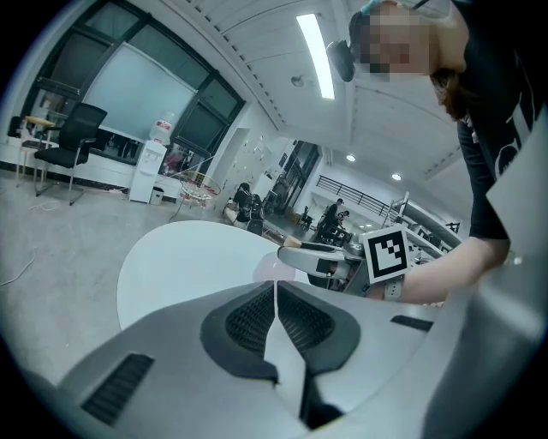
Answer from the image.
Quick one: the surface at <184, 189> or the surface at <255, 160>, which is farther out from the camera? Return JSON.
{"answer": "surface at <255, 160>"}
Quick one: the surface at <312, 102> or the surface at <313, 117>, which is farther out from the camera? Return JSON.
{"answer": "surface at <313, 117>"}
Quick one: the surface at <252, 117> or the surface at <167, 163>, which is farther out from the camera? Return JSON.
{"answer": "surface at <252, 117>"}
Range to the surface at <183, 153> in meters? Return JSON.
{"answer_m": 1.98}
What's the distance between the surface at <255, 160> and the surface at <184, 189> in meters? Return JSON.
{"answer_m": 1.67}
